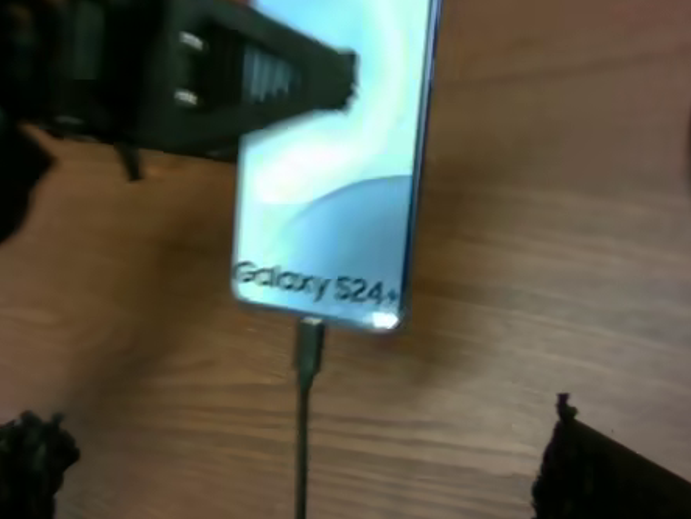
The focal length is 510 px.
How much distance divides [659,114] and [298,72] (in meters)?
0.267

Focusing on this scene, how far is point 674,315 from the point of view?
0.302m

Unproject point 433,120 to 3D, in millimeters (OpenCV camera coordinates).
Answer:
(67, -107, 395)

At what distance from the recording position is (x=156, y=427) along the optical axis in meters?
0.398

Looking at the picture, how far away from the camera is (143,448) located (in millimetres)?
396

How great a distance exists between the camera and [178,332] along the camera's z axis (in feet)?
1.372

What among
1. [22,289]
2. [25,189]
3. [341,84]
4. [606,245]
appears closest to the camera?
[341,84]

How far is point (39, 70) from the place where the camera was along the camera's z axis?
218 millimetres

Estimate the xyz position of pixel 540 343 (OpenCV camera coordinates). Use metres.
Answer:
(0.120, 0.052, 0.322)

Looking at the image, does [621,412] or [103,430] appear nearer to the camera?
[621,412]

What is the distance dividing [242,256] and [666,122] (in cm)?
29.1

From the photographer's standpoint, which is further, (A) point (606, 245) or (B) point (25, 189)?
(A) point (606, 245)

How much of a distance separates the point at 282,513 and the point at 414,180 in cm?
26.5

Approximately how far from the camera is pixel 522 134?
1.205 feet

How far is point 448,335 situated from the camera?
342 mm

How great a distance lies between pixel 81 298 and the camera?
0.471 metres

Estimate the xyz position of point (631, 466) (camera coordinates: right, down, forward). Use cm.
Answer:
(4.1, 3.0, 7.6)

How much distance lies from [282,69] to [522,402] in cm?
24.0

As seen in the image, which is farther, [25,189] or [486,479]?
[486,479]

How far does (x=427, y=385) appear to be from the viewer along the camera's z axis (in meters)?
0.337

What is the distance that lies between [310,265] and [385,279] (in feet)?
0.099

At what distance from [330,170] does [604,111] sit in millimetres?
247

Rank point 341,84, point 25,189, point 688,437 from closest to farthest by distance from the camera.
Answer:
point 341,84 < point 25,189 < point 688,437
